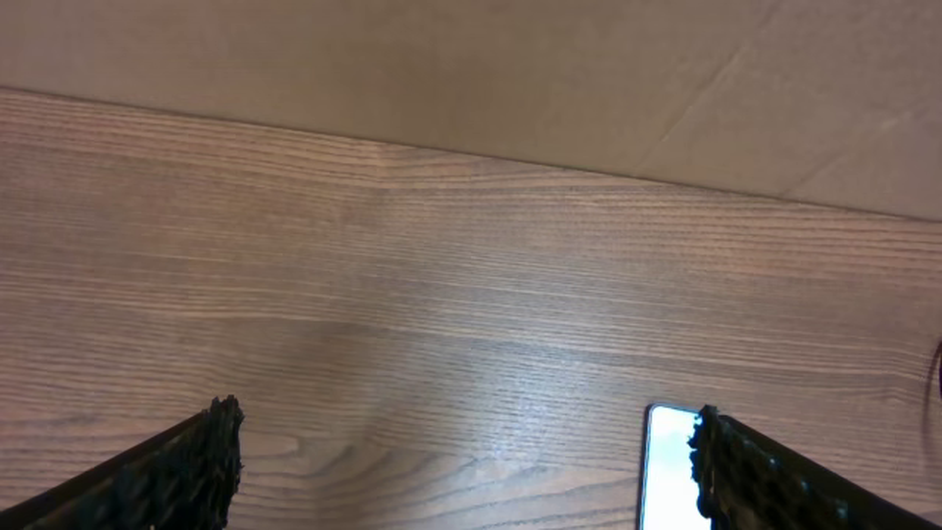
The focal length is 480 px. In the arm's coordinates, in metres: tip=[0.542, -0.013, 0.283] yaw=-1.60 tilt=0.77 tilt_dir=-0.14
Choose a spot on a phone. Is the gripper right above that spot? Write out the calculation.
Phone: at (671, 492)
Where the gripper would land: (427, 423)
Offset right in the picture ≈ 0.186 m
Offset up in the picture ≈ -0.049 m
Picture right, in the arm's axes = (cos(yaw), sin(yaw)) = (cos(-1.60), sin(-1.60)) = (-0.029, -1.000)
Picture up, in the arm's axes = (-sin(yaw), cos(yaw)) = (1.000, -0.029)
Move = offset right × picture right + offset up × picture up = 0.186 × (-0.029, -1.000) + (-0.049) × (1.000, -0.029) = (-0.054, -0.185) m
Goal = tip + move = (0.542, -0.013) + (-0.054, -0.185) = (0.488, -0.198) m
Length of the move = √((-0.054)² + (-0.185)²) = 0.193 m
Lined up (within 0.02 m)? 0.193 ≥ 0.02, so no
